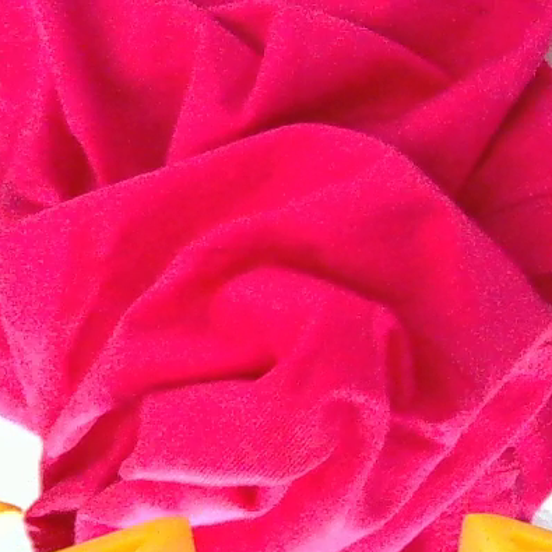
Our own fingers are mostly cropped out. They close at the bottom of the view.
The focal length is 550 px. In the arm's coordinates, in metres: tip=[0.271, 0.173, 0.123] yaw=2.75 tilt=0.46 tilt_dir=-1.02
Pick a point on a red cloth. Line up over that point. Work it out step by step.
Red cloth: at (292, 266)
Where the gripper would land: (376, 470)
Gap right in the image ≈ -0.024 m
Gap up in the image ≈ 0.044 m
Image right, in the arm's axes = (cos(yaw), sin(yaw)) = (cos(2.75), sin(2.75)) = (-0.924, 0.382)
Image up, in the arm's axes = (-sin(yaw), cos(yaw)) = (-0.382, -0.924)
Move = gap right × image right + gap up × image up = -0.024 × (-0.924, 0.382) + 0.044 × (-0.382, -0.924) = (0.005, -0.050) m
Target = tip + move = (0.271, 0.173) + (0.005, -0.050) = (0.276, 0.123) m
Length of the move = √(0.005² + (-0.050)²) = 0.050 m
Lined up before the move (within 0.02 m)? 0.050 ≥ 0.02, so no
